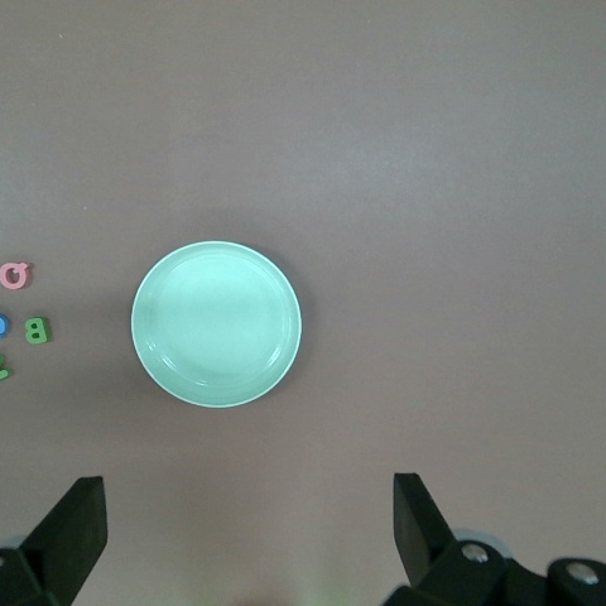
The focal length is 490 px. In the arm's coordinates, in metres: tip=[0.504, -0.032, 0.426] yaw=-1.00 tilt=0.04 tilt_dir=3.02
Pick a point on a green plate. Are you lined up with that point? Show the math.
Green plate: at (216, 318)
Spot straight below the gripper: (279, 302)
Gap right in the image ≈ -0.075 m
Gap up in the image ≈ -0.019 m
Image right, in the arm's axes = (cos(yaw), sin(yaw)) = (cos(-1.00), sin(-1.00)) = (0.540, -0.841)
Image up, in the arm's axes = (-sin(yaw), cos(yaw)) = (0.841, 0.540)
Move = gap right · image right + gap up · image up = -0.075 · (0.540, -0.841) + (-0.019) · (0.841, 0.540) = (-0.056, 0.053) m
Target = tip + move = (0.504, -0.032) + (-0.056, 0.053) = (0.448, 0.021) m
Length of the move = √((-0.056)² + 0.053²) = 0.077 m
Lined up (within 0.02 m)? 0.077 ≥ 0.02, so no
